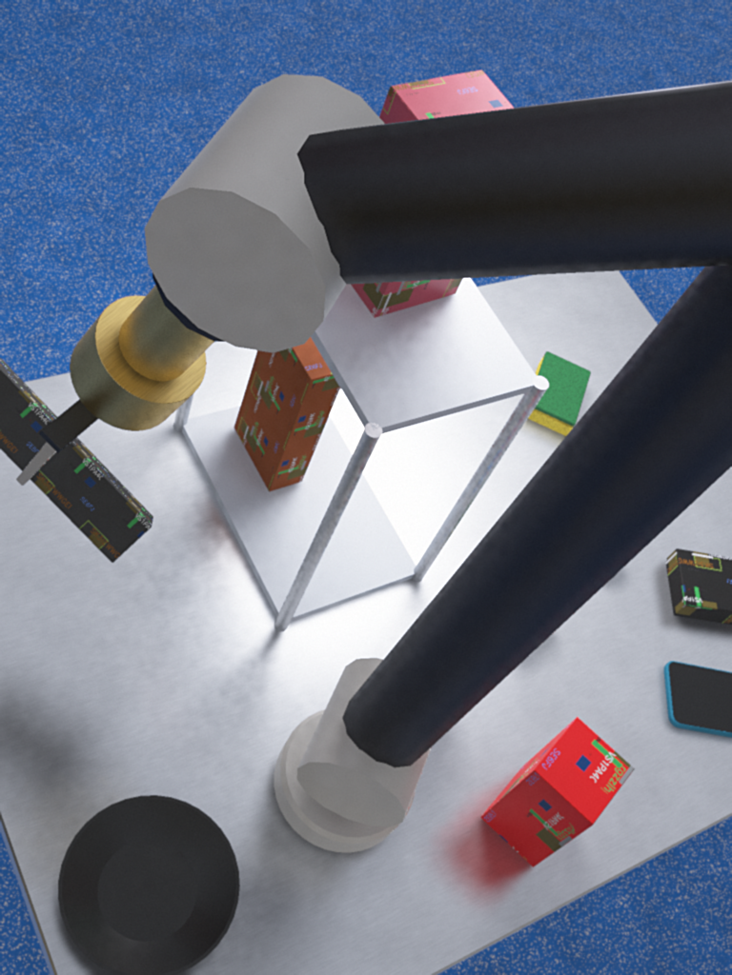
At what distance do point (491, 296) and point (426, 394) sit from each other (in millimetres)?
588

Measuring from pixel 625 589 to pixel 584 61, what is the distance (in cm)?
222.0

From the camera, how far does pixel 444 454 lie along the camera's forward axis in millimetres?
1260

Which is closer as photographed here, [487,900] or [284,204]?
[284,204]

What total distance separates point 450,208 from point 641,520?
0.193 metres

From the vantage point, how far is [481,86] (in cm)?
81.3

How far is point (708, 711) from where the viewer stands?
3.804ft

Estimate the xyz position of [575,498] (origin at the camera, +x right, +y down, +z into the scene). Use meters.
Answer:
(0.107, 0.006, 0.586)

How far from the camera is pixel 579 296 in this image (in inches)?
57.61

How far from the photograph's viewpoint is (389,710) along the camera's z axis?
0.820 metres

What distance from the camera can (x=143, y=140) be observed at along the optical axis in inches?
95.07

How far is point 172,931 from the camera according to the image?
910 millimetres

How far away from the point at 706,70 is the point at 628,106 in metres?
3.031

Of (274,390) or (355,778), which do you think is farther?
(274,390)

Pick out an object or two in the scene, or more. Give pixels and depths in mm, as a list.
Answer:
- plate [149, 886]: 924 mm

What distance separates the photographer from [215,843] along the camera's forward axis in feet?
3.094

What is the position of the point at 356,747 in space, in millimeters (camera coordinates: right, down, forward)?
(-7, 201, 880)

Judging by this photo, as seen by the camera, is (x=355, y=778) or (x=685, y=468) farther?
(x=355, y=778)
